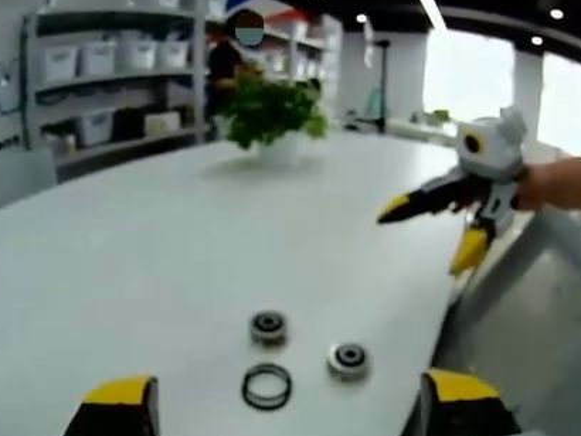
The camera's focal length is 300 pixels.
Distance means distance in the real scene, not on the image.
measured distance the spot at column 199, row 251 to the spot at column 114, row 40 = 254.6 centimeters
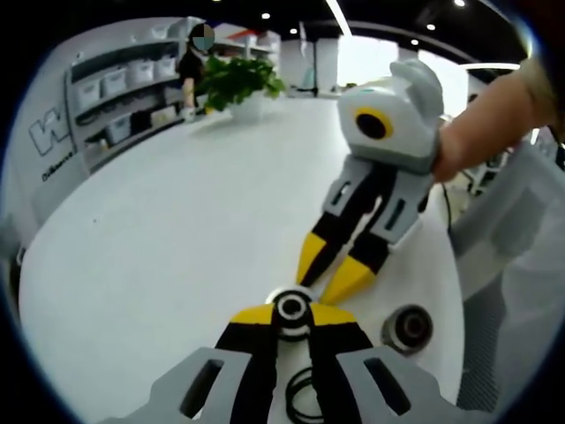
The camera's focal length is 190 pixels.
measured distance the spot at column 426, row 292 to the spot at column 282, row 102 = 140.9 centimeters
